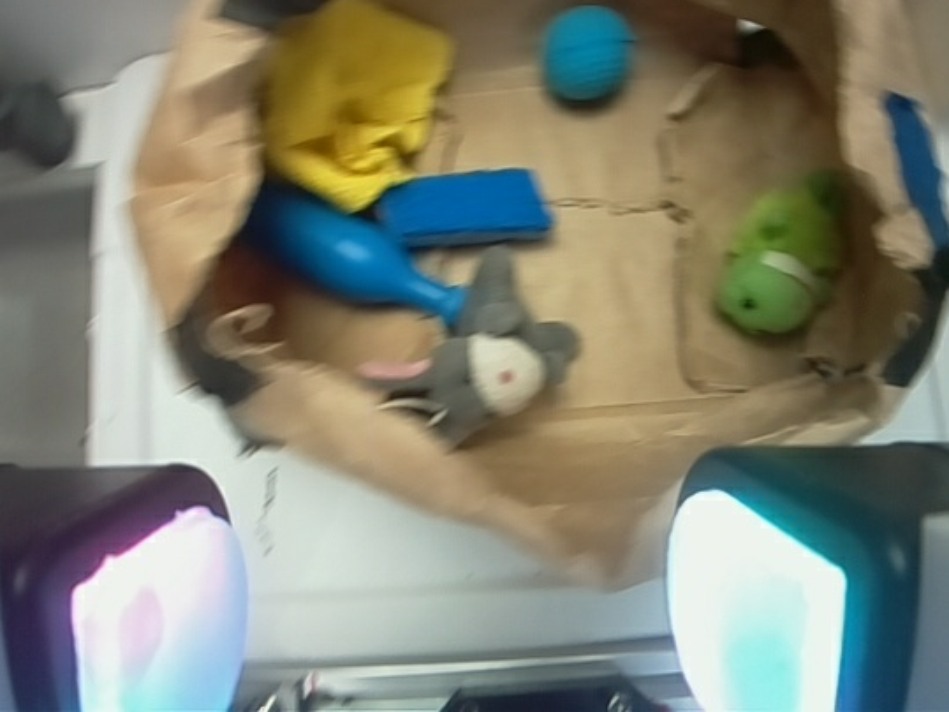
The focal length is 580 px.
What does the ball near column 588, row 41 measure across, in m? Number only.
0.038
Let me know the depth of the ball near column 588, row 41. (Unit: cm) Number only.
24.1
